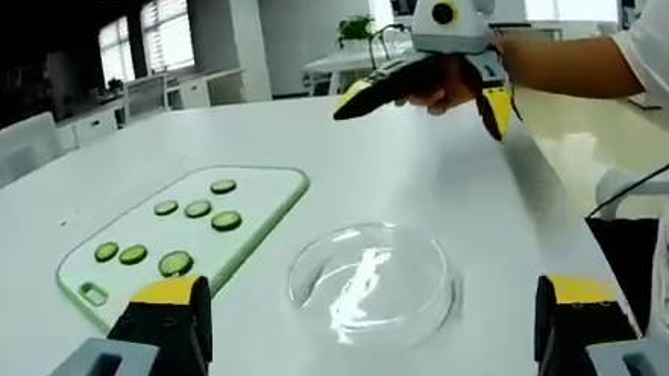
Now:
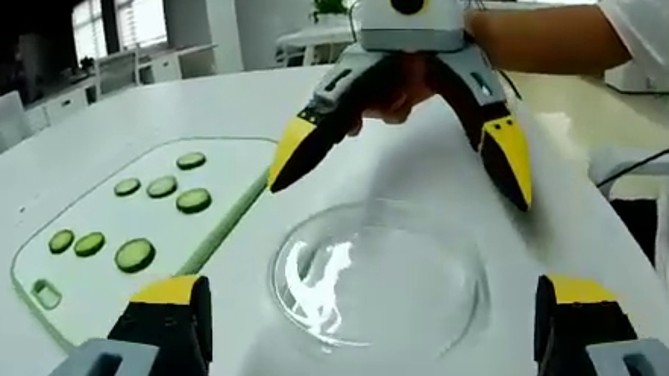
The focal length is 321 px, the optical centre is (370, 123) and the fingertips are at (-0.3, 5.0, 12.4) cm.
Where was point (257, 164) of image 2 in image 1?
[283, 190]
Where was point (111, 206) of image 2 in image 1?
[151, 224]
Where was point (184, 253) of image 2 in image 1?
[217, 264]
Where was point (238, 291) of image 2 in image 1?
[263, 293]
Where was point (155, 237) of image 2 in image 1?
[193, 250]
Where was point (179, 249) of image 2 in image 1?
[214, 260]
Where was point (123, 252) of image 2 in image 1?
[165, 261]
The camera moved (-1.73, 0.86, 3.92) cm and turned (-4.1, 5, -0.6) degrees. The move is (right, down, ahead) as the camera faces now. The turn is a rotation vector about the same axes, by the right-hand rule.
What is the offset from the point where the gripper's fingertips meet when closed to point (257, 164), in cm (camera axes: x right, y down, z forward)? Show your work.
In image 1: (283, 190)
Lens distortion: small
With the camera's turn undone = (283, 190) rotated by (4.1, -5, 0.6) degrees = (253, 167)
Shift in x = 253 - 257 = -4 px, too small to triangulate
Depth by eye ~ 28.5 cm
Right of the camera ~ -10.6 cm
Down from the camera ~ 3.8 cm
Offset = (right, down, depth) - fingertips = (-10.6, 3.8, 28.5) - (-0.3, 5.0, 12.4) = (-10.3, -1.2, 16.1) cm
Would the fingertips close on that exact spot? no
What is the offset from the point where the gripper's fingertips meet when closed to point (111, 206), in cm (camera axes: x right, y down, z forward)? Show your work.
In image 1: (151, 224)
Lens distortion: too large to triangulate
Depth by eye ~ 21.2 cm
Right of the camera ~ -23.3 cm
Down from the camera ~ 7.5 cm
Offset = (right, down, depth) - fingertips = (-23.3, 7.5, 21.2) - (-0.3, 5.0, 12.4) = (-23.0, 2.5, 8.8) cm
Would the fingertips close on that exact spot? no
